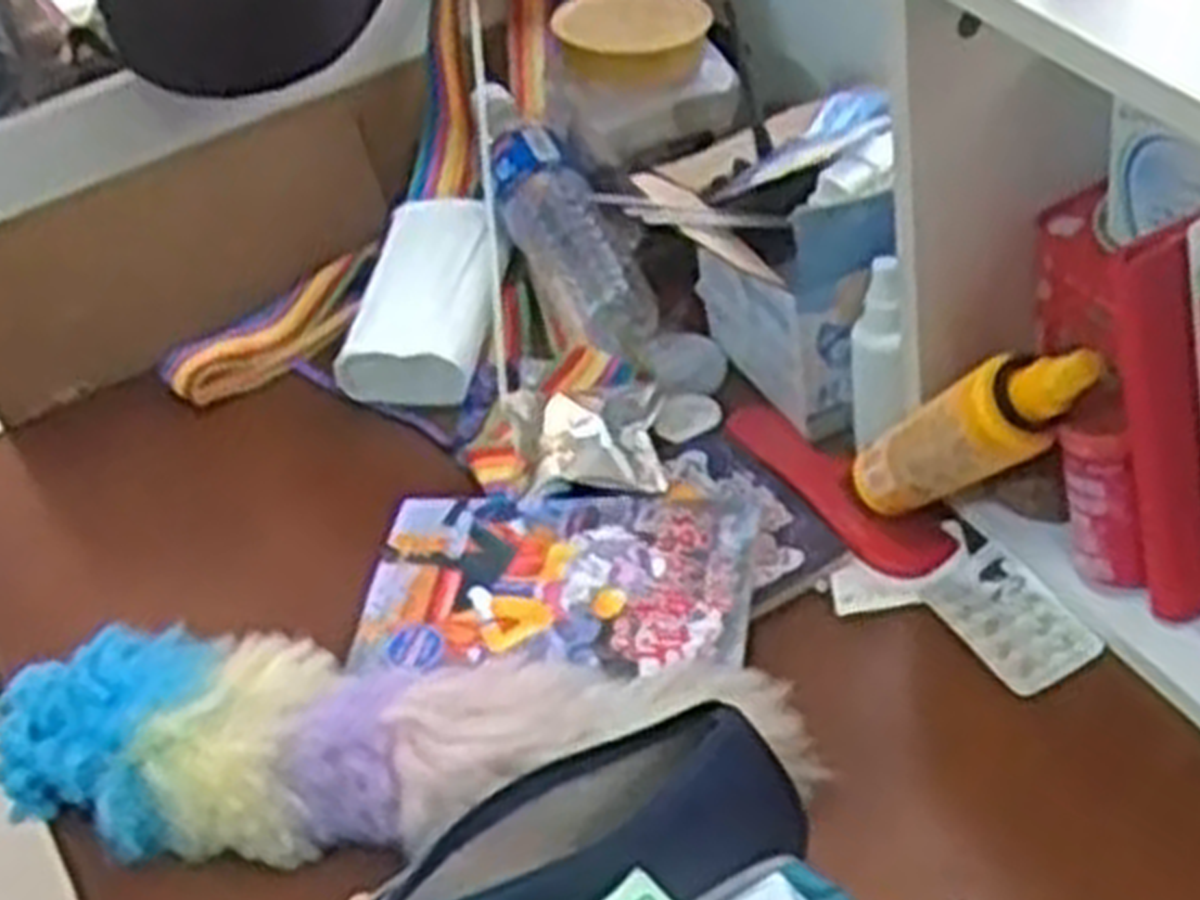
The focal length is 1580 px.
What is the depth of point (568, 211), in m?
1.00
